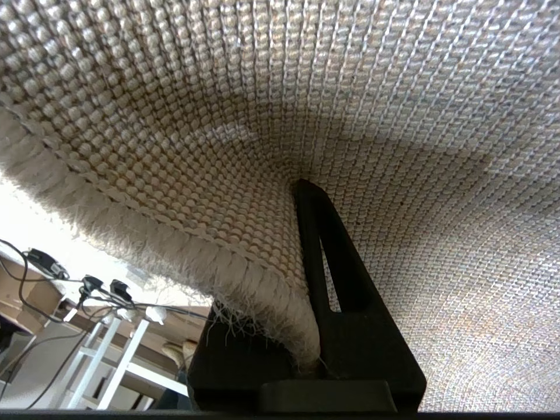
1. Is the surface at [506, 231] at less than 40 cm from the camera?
yes
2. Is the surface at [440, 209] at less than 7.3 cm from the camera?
no
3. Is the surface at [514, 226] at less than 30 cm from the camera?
yes
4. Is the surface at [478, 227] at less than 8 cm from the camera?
no
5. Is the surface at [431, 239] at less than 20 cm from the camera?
yes
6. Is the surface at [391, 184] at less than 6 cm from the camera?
no
